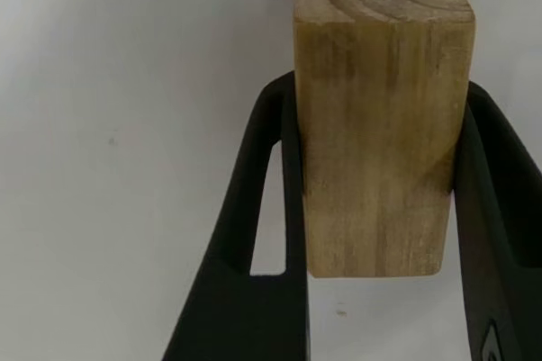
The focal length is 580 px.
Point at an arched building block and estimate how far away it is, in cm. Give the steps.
Position in the image: (381, 119)
Opposite edges: (298, 118), (463, 118)
Apparent size = 463 - 298 = 165 px
Actual size: about 2.9 cm
Depth = focal length * actual size / apparent size = 580 * 2.9 / 165 = 10.2 cm
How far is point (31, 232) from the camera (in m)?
0.16
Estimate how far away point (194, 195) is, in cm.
15.7
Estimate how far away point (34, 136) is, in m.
0.14
